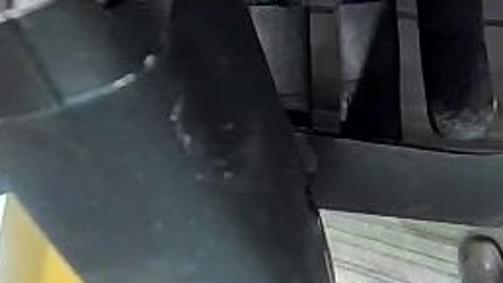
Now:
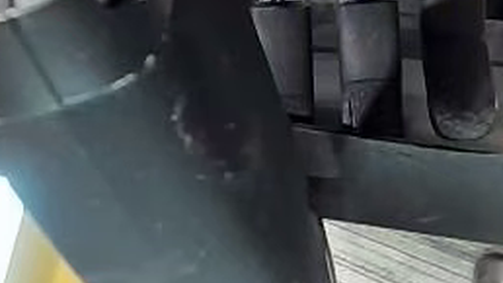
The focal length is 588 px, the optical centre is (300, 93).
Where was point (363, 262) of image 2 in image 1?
[350, 258]
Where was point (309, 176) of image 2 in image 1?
on the gripper
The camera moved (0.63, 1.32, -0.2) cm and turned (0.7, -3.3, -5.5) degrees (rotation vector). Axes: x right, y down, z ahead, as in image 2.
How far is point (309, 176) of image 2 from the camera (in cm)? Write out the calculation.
Same point in image 1: it moves with the camera, so can't triangulate
Estimated depth: about 11.5 cm
